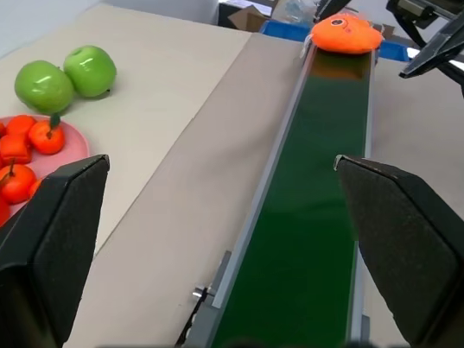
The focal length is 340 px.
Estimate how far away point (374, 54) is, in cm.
52.0
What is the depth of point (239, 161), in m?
0.43
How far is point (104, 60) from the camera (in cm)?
50.4
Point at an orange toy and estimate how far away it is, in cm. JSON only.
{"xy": [346, 32], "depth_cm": 50.4}
